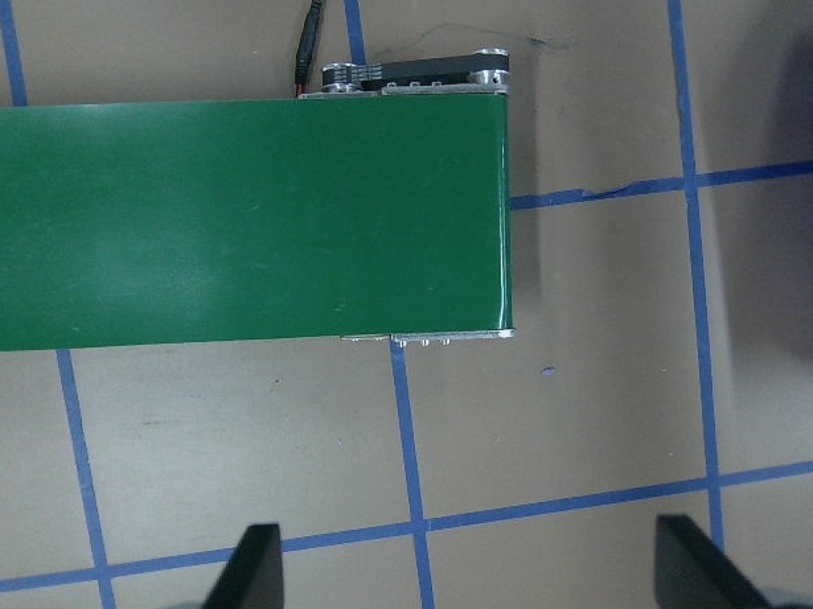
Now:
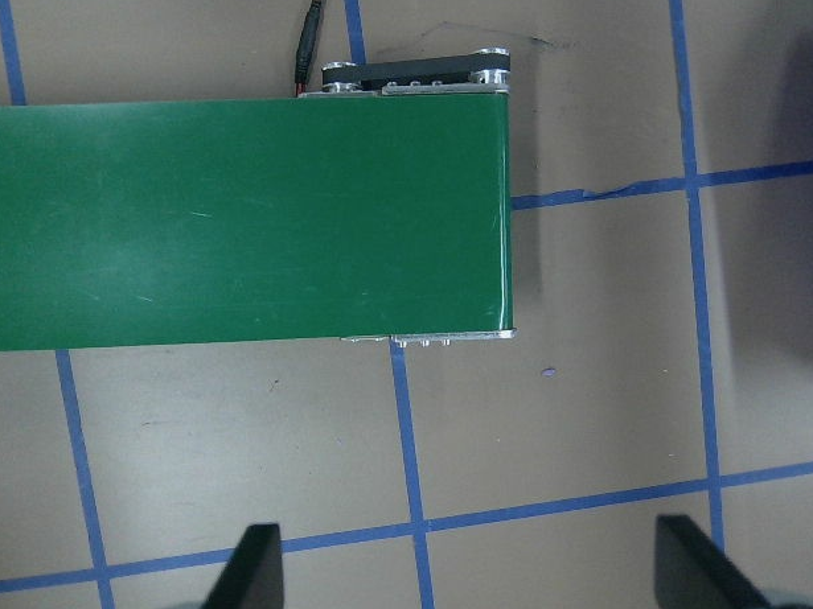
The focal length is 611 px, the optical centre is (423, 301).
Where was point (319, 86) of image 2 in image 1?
[319, 87]
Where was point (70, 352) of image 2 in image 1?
[71, 352]
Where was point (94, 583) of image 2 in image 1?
[95, 582]
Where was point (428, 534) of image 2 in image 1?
[429, 533]
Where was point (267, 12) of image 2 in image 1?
[267, 13]
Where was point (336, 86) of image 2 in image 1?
[336, 87]
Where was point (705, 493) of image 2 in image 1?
[704, 492]
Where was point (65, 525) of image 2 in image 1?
[66, 524]
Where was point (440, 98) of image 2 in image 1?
[440, 98]
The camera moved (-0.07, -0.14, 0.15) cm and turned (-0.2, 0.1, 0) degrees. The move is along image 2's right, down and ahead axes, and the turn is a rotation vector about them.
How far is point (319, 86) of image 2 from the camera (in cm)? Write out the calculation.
Match in image 1: (319, 87)
Lens distortion: small
Corrected for the turn = (319, 87) rotated by (0.2, -0.1, 0) degrees = (318, 85)
Shift in x = 318 − 319 = -1 px, too small to triangulate
Depth by eye ≈ 44.3 cm
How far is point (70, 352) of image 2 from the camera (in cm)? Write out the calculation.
Match in image 1: (71, 352)
Lens distortion: small
Corrected for the turn = (71, 352) rotated by (0.2, -0.1, 0) degrees = (70, 350)
Shift in y = 350 − 352 = -2 px, too small to triangulate
Depth by eye ≈ 45.0 cm
